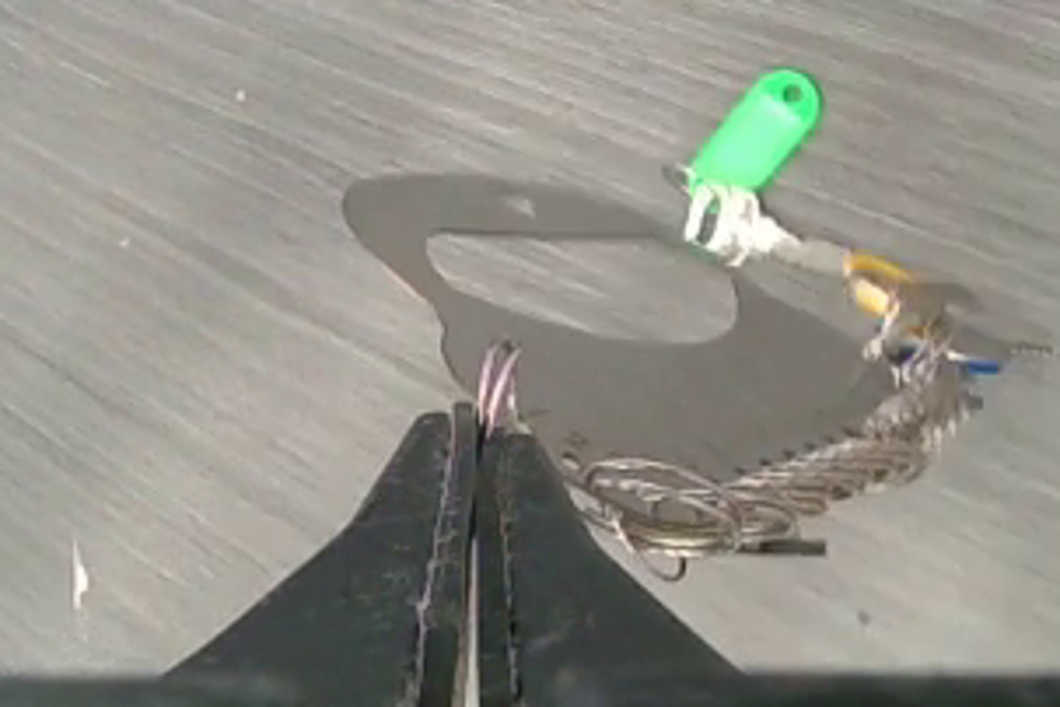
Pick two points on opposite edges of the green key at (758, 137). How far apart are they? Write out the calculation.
Physical span ≈ 4.0 cm
Edges: (720, 185), (806, 78)
Span in pixels = √((806 − 720)² + (185 − 78)²) = 137 px
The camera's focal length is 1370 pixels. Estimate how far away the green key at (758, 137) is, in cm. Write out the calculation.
Distance from the camera = focal length × physical span / span in pixels = 1370 × 4.0 / 137 = 40.0 cm
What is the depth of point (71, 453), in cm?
51.5
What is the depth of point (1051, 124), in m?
0.37
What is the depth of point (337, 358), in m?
0.47
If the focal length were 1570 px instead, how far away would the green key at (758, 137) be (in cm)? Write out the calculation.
Distance from the camera = focal length × physical span / span in pixels = 1570 × 4.0 / 137 = 45.8 cm
